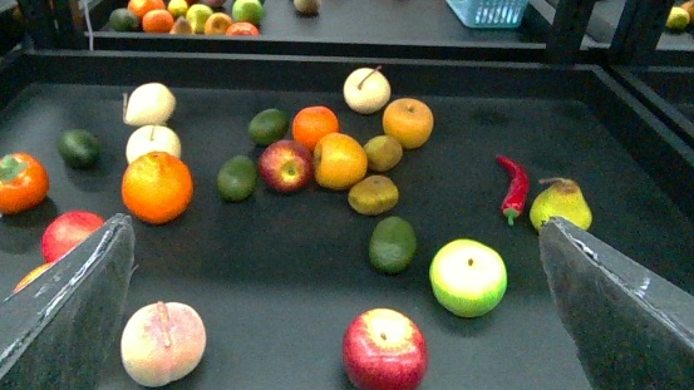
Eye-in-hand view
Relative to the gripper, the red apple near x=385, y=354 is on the right.
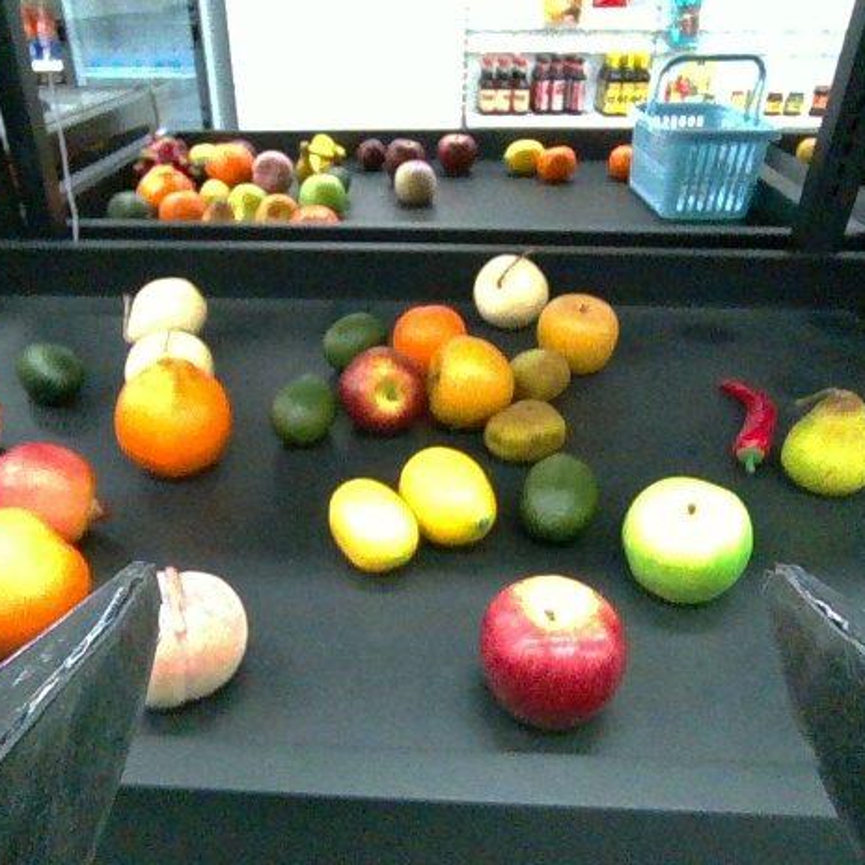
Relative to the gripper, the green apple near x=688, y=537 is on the right.
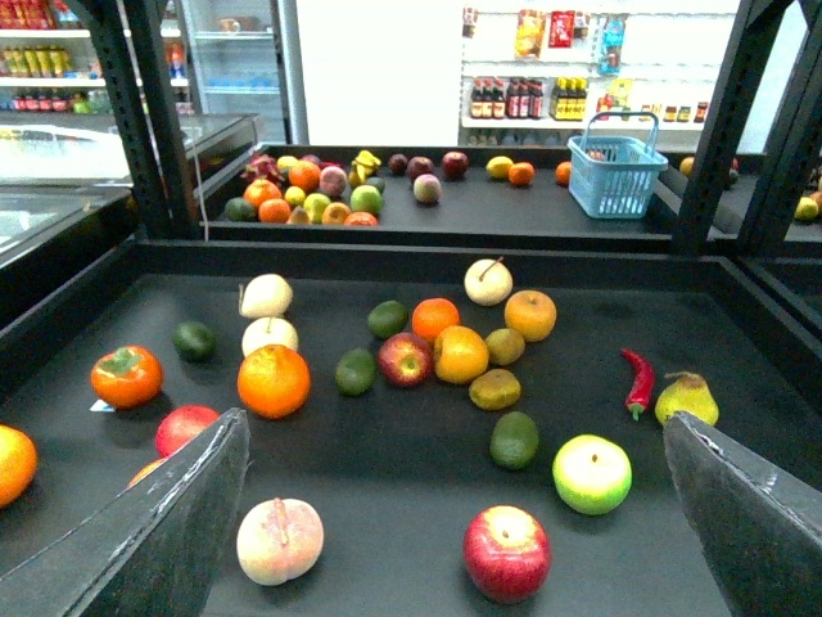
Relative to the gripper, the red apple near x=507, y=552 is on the right.
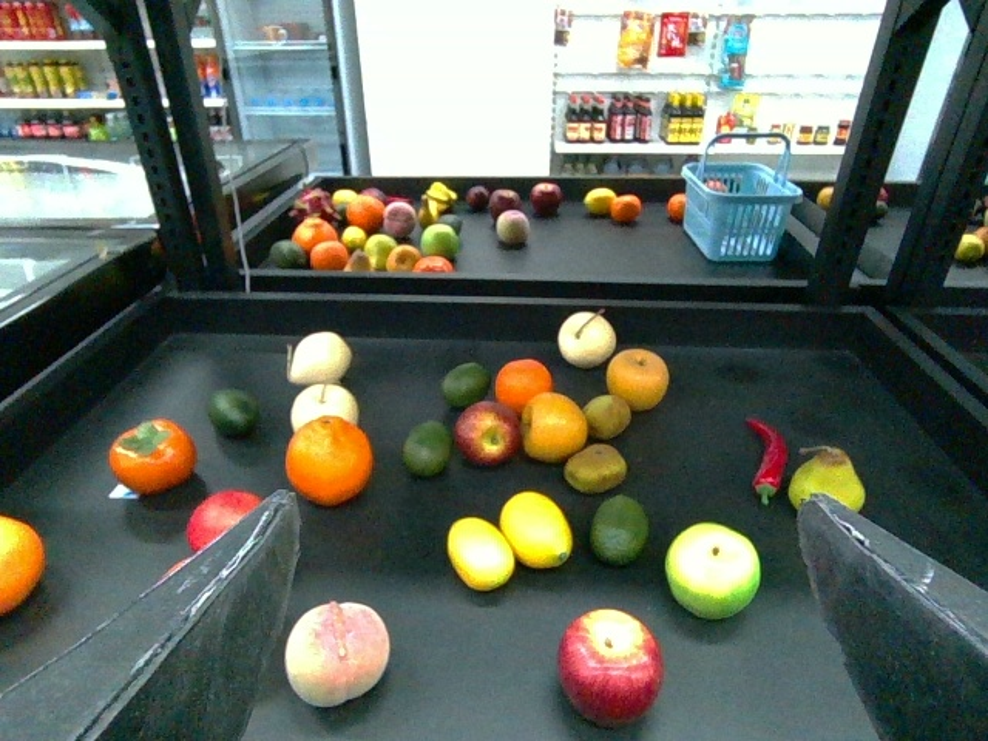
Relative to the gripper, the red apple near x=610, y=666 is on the right.
